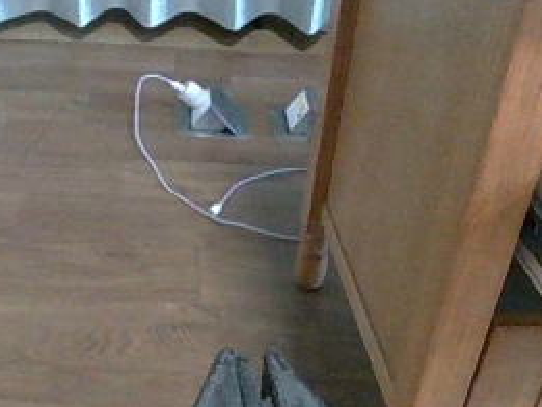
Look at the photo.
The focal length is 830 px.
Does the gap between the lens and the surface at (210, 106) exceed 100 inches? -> No
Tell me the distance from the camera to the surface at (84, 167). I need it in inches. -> 47.4
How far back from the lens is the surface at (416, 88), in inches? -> 23.8
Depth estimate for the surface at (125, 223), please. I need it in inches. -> 42.9
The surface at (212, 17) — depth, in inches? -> 65.4
